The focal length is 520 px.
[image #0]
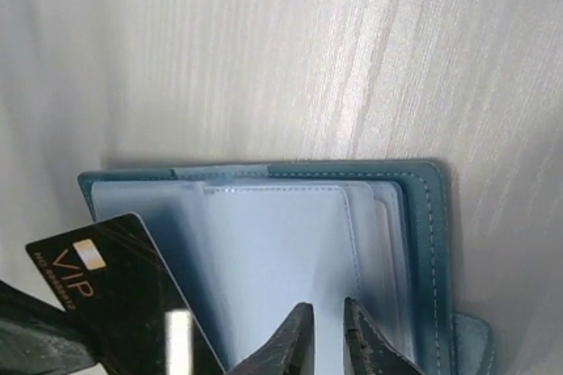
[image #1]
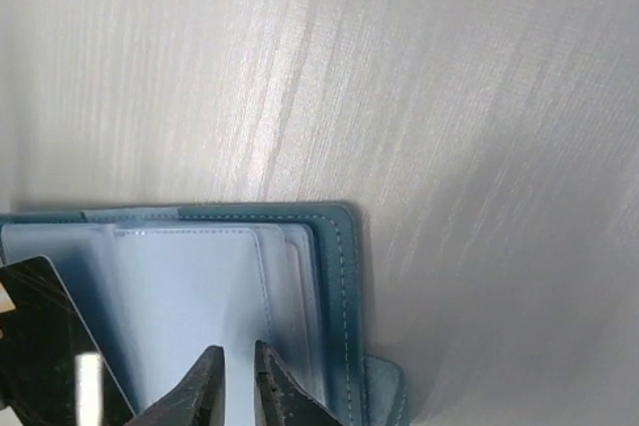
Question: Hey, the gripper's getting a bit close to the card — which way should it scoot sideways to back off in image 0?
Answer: Right

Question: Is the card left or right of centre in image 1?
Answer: Left

